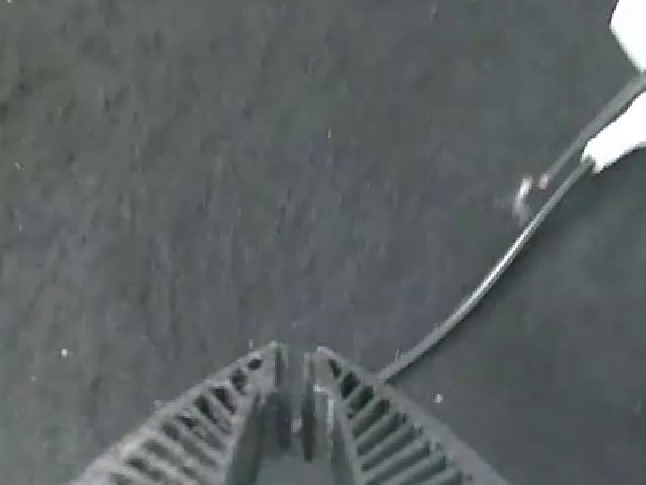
**Question:** What distance is the surface at [243, 132] from the camera at?
**Answer:** around 0.222 m

**Question:** 0.14 m — is the surface at [8, 293] closer than that to the camera? (yes/no)
**Answer:** no

**Question:** Length of the straight line joining the surface at [103, 189] and the surface at [10, 160]?
**Answer:** around 0.031 m

**Question:** I want to know how far the surface at [11, 375] is from the camera.
**Answer:** around 0.203 m

**Question:** For this image, is the surface at [159, 400] less than 0.09 m away from the camera? (yes/no)
**Answer:** no

**Question:** What distance is the surface at [103, 189] from the camera at?
**Answer:** around 0.219 m

**Question:** Distance, the surface at [243, 132] to the surface at [390, 31]?
**Answer:** around 0.057 m

